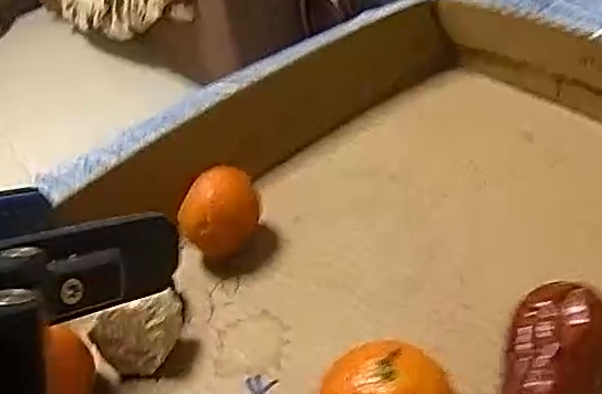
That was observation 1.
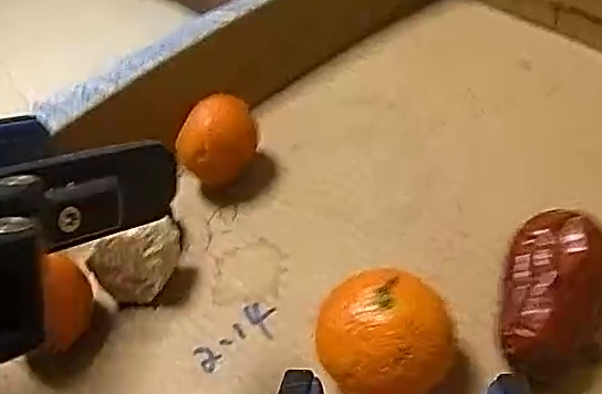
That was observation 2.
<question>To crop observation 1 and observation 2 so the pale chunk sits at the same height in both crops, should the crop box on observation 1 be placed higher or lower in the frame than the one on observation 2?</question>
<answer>Lower</answer>
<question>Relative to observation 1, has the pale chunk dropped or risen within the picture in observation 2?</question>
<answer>Risen</answer>
